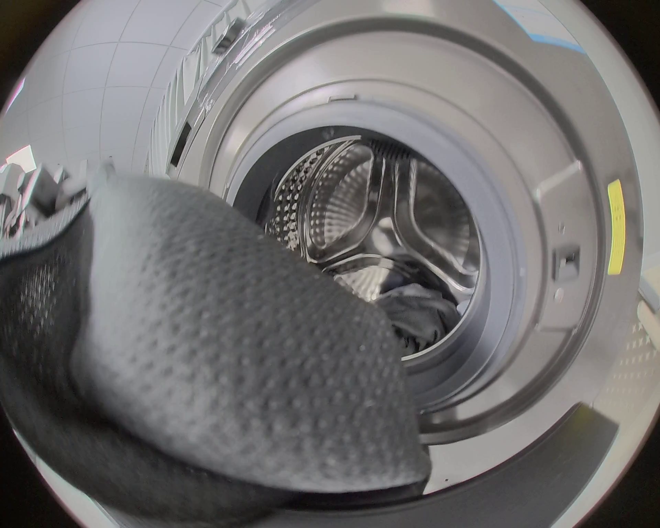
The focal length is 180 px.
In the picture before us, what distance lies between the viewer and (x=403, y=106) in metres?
0.091

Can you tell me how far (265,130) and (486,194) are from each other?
19.7 centimetres

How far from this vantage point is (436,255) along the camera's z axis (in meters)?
0.366

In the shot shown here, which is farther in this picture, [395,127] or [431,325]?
[431,325]

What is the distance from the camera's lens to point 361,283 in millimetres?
495

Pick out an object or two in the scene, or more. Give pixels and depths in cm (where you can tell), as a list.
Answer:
- garment (227, 330)
- drum (371, 200): 40.3 cm

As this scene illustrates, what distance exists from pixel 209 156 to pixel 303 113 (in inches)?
6.88

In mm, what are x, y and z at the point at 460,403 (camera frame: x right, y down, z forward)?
(129, 139, 123)

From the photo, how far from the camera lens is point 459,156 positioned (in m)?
0.084

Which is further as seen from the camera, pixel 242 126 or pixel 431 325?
pixel 431 325

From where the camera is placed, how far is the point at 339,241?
0.478 meters

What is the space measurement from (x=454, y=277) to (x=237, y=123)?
483mm

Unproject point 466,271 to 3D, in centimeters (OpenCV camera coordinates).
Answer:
(30.5, 1.7, 34.1)

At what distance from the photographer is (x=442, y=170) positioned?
9.1 centimetres

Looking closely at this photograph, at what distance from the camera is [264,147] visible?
6.05 inches

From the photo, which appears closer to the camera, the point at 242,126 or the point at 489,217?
the point at 489,217

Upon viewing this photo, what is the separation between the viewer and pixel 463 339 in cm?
15.8

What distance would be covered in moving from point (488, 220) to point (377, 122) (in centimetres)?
9.7
